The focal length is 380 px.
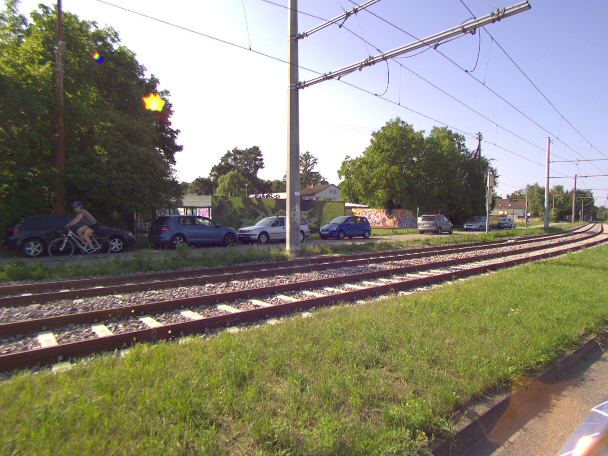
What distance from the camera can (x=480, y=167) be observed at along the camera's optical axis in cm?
4724

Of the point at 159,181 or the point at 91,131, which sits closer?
the point at 91,131

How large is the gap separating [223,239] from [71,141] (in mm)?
9410

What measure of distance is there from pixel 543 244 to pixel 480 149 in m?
29.5

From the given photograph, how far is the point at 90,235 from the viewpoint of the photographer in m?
12.2

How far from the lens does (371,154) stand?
48745 millimetres

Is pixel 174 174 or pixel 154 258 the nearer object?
pixel 154 258

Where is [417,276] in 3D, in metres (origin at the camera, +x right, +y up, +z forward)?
(3.01, -1.23, 10.02)

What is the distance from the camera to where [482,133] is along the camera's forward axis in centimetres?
4767

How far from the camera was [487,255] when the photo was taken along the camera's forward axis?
1445 centimetres

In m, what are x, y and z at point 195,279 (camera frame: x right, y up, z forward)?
(-2.41, -1.09, 8.38)

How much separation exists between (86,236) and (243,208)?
18156 millimetres

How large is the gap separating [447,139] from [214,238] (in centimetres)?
3802

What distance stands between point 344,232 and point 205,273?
1468 cm

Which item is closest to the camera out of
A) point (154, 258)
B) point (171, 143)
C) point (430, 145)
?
point (154, 258)

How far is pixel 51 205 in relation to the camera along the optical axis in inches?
646

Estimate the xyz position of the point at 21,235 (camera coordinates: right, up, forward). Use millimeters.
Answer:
(-9254, -225, 12292)

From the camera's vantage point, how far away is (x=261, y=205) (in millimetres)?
31404

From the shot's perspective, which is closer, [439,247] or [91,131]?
[91,131]

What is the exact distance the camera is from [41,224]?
12794mm

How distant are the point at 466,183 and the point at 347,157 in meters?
15.3

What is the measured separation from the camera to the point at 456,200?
45.6 metres

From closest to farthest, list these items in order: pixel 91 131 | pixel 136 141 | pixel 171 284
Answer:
pixel 171 284
pixel 91 131
pixel 136 141
